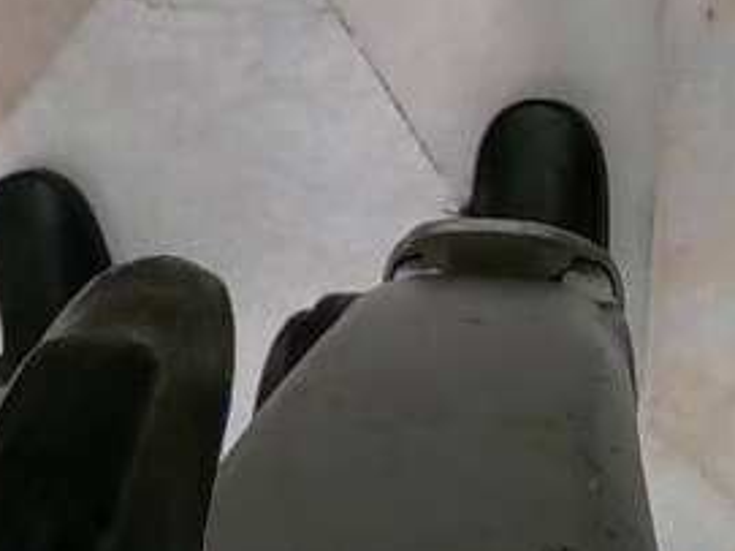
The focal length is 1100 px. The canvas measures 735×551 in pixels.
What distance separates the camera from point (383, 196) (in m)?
0.62

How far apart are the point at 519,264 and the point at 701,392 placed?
35.1 centimetres

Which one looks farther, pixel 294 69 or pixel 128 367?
pixel 294 69

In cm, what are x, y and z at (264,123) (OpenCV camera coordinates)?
(-5.8, -8.6, 62.1)

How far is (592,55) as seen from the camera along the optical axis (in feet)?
1.95

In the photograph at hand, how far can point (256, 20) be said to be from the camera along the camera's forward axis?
610 millimetres

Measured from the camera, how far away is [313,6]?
60.5cm

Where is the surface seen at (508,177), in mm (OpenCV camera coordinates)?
(74, -52, 585)

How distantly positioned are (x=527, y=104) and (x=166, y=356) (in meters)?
0.53

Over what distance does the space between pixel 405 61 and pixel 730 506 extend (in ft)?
1.00

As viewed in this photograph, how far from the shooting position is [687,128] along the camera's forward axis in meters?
0.60

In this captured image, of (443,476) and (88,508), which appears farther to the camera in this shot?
(443,476)

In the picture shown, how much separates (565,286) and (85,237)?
0.41 metres

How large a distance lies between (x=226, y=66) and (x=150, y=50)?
0.04 metres

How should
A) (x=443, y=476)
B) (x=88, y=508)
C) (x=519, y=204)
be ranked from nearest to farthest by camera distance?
(x=88, y=508) < (x=443, y=476) < (x=519, y=204)

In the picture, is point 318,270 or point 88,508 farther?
point 318,270

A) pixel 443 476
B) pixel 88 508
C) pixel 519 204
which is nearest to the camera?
pixel 88 508

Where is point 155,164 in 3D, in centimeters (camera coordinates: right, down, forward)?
(-12.2, -6.4, 63.3)

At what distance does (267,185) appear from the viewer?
2.061 feet

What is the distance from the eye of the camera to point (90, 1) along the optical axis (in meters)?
0.62

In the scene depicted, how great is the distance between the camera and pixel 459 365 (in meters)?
0.18

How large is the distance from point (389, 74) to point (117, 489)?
556 millimetres

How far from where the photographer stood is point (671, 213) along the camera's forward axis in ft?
1.99
